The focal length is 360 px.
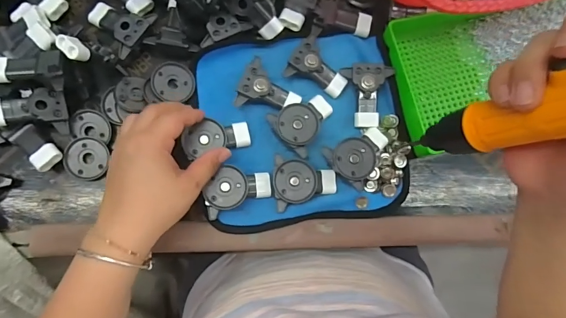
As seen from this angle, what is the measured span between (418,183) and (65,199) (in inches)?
14.34

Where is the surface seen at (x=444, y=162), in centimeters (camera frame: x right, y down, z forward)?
(17.7, 0.4, 39.5)

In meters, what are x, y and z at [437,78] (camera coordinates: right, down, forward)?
(0.173, -0.090, 0.403)

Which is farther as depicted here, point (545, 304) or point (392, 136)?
point (392, 136)

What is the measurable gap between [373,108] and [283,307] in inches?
8.57

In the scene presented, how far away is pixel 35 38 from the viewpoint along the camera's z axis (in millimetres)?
338

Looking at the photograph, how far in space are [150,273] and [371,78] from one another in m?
0.477

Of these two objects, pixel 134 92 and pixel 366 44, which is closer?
pixel 134 92

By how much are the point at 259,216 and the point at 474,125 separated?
0.688 feet

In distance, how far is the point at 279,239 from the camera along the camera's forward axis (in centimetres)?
35.9

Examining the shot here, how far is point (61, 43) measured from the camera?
32.0 centimetres

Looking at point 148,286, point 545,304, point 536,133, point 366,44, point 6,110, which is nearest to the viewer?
point 536,133

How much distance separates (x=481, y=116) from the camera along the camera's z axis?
0.221 meters

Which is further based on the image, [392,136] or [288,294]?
[392,136]

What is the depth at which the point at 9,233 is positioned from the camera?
348mm

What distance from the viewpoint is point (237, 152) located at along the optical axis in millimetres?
370

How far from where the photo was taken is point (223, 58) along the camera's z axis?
0.389m

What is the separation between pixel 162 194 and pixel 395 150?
0.243 meters

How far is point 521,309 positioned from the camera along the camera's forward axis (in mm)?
287

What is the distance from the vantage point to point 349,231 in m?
0.369

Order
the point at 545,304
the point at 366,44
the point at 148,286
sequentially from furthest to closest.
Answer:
the point at 148,286 > the point at 366,44 > the point at 545,304

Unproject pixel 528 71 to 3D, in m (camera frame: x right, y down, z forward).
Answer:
(0.126, -0.045, 0.184)
